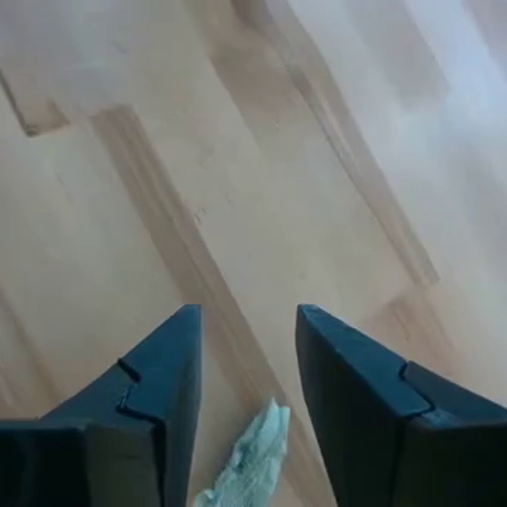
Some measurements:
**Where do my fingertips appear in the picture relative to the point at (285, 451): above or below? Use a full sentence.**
In the picture, the fingertips are above the point at (285, 451).

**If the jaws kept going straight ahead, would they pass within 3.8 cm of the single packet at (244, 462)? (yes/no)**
no

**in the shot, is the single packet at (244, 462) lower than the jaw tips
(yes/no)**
Yes.

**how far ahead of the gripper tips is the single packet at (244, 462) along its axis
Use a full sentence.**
The remaining forward travel before the fingers are even with the single packet at (244, 462) is 3.2 cm.

